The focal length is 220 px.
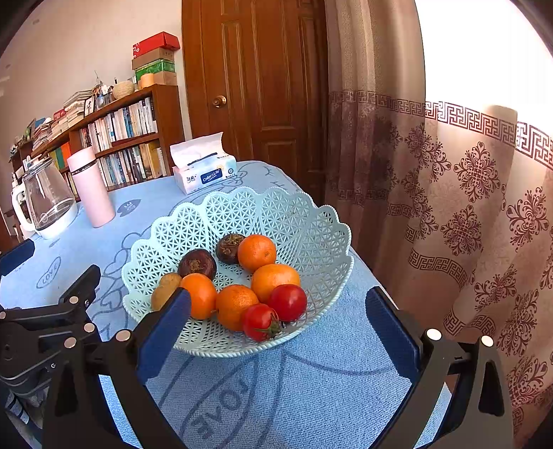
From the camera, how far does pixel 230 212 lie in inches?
10.99

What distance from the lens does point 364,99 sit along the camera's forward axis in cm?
63.2

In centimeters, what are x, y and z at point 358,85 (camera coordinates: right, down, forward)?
(29.4, -50.2, 63.0)

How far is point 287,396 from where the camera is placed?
117 millimetres

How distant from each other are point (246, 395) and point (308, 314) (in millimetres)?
78

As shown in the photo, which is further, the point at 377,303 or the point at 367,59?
the point at 367,59

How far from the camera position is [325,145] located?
1157mm

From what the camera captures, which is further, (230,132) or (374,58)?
(230,132)

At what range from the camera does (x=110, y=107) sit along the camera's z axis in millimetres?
824

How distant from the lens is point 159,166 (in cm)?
107.1

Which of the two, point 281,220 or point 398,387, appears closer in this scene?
point 398,387

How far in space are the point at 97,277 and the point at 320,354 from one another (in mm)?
187

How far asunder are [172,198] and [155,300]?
29.8cm

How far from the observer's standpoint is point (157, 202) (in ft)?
1.312

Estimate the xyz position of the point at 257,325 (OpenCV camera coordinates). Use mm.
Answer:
(-12, 66, 130)

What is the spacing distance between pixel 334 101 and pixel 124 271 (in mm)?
937

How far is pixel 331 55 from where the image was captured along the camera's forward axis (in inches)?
28.15

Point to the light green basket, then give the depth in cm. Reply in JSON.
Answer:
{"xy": [300, 223], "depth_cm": 25.0}
